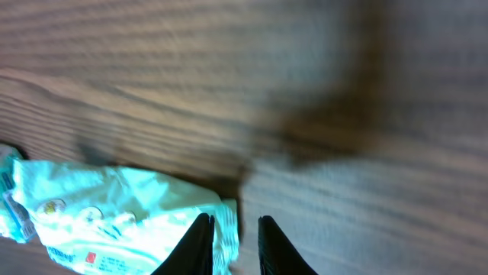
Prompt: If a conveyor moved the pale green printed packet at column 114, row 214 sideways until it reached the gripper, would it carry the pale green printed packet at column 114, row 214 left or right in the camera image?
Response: right

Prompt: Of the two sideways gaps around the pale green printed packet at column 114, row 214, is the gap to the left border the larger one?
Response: no

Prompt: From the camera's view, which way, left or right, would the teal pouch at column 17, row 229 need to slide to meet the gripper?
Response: right

